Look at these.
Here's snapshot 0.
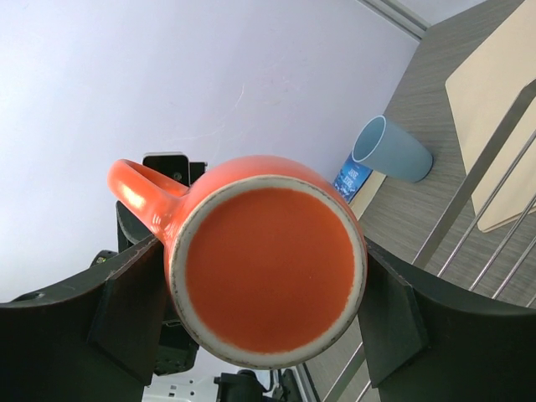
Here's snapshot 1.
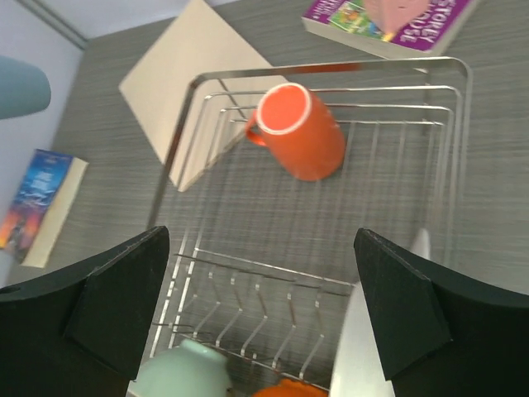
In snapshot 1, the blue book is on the left.
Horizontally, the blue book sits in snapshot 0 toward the right.
